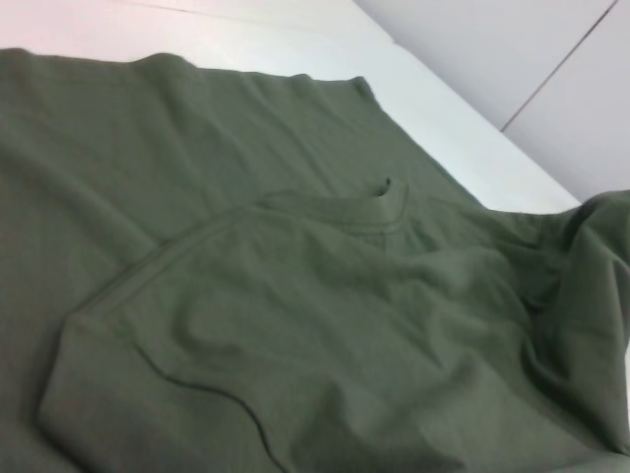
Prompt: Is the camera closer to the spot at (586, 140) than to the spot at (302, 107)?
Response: no

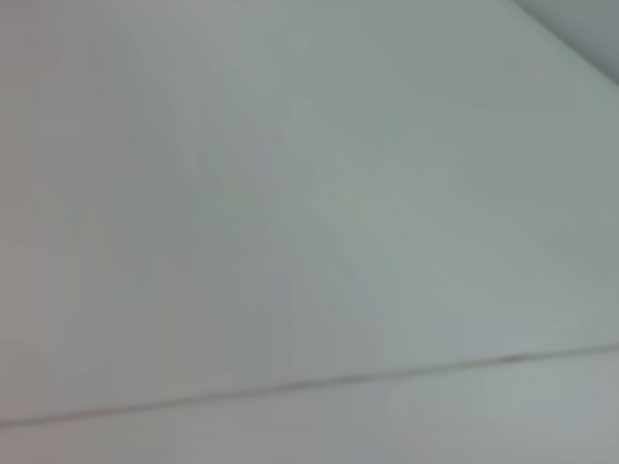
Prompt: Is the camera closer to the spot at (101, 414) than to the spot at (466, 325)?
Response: yes

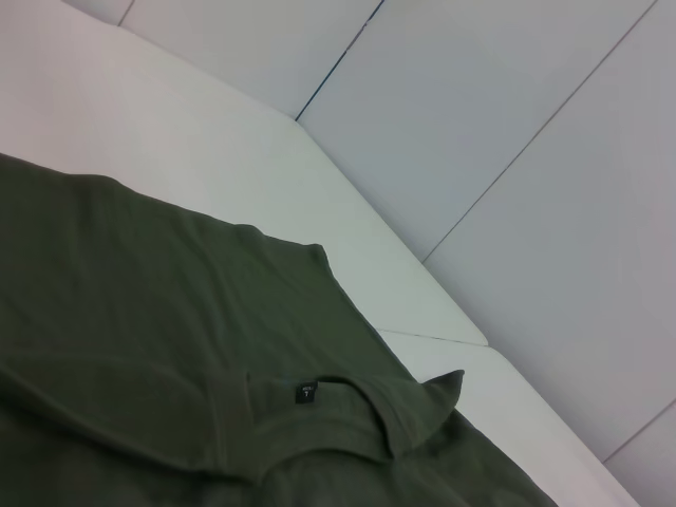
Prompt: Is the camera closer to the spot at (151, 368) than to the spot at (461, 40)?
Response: yes

